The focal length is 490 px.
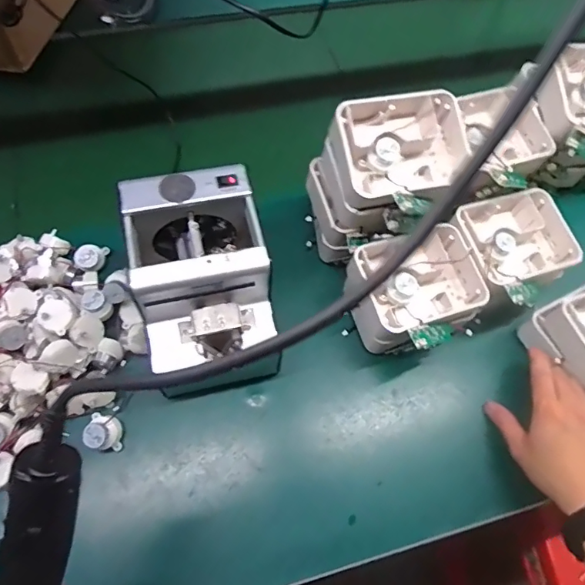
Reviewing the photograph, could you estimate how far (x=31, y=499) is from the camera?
0.863ft

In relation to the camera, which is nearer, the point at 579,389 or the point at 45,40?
the point at 579,389

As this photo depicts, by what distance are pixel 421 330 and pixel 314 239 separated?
0.195 metres

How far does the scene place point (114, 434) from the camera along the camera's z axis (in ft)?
1.608

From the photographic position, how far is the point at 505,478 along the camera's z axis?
1.653 feet

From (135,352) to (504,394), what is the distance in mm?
412

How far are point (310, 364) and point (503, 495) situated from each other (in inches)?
9.28

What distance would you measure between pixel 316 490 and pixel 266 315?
7.32 inches

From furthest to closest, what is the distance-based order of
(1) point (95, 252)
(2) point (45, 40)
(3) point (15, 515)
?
(2) point (45, 40), (1) point (95, 252), (3) point (15, 515)

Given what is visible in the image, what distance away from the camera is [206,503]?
490 mm

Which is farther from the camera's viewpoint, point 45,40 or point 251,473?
point 45,40

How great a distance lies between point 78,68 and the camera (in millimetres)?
743

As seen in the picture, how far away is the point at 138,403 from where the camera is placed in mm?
521

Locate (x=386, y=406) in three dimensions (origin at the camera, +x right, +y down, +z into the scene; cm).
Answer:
(10.4, 12.7, 54.8)

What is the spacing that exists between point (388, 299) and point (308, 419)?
0.156 metres

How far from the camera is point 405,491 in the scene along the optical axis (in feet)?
1.649

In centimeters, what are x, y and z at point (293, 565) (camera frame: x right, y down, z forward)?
(0.1, 25.9, 46.8)

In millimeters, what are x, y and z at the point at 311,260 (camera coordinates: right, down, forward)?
(24, -40, 619)

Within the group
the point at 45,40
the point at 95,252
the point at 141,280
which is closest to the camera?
the point at 141,280

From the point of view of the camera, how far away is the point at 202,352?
470 millimetres

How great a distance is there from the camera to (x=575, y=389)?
1.633 feet

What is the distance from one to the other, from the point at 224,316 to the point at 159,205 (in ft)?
0.391

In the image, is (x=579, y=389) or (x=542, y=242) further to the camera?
(x=542, y=242)
